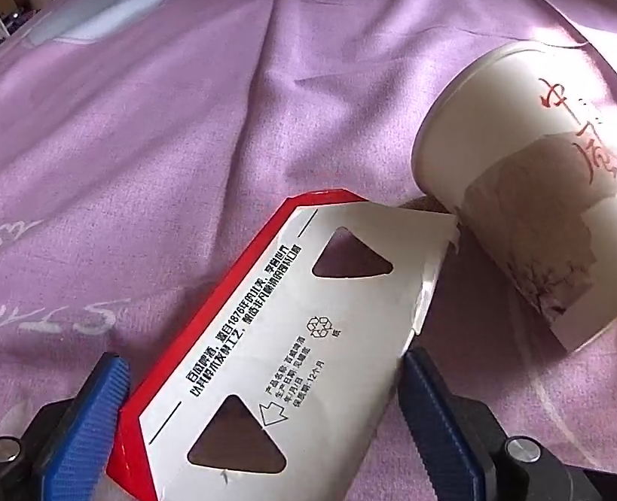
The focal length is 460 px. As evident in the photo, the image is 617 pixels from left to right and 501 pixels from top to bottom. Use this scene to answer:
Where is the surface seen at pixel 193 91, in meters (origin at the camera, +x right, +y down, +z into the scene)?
(-0.066, -0.094, 0.255)

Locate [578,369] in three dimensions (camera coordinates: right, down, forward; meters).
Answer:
(0.091, 0.040, 0.133)

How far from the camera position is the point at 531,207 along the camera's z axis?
11.6cm

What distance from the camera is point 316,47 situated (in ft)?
0.912

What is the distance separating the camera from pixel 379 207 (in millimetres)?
149

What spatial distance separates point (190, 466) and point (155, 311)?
0.227 feet

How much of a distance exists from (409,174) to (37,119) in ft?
0.762

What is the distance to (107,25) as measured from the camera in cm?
34.6

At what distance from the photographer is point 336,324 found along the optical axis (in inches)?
4.89

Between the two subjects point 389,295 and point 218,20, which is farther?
point 218,20

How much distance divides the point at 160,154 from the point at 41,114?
0.116 metres

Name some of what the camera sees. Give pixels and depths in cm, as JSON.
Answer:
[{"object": "flattened red-and-white carton", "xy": [287, 359], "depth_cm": 11.7}, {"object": "white paper cup", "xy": [543, 193], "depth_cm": 11.4}]

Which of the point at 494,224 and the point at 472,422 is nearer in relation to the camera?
the point at 472,422

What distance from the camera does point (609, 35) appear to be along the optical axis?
28.1 centimetres

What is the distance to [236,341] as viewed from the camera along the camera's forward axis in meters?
0.118

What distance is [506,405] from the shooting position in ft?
0.424

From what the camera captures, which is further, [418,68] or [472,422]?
[418,68]
